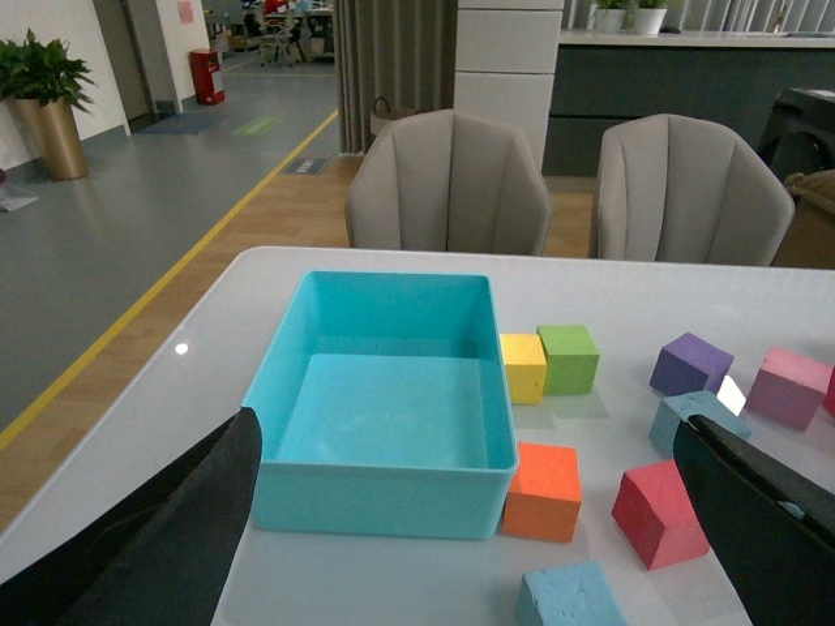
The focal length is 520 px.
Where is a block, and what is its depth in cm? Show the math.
Position in the image: (654, 511)
Edge pixels: (635, 469), (674, 562)
Size in pixels = sqrt((674 - 635)^2 + (562 - 469)^2) = 101 px
True size: about 8.1 cm
Distance from the camera = focal length * true size / size in pixels = 520 * 8.1 / 101 = 41.7 cm
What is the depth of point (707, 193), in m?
1.04
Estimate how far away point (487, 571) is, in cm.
43.1
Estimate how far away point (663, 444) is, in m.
0.54
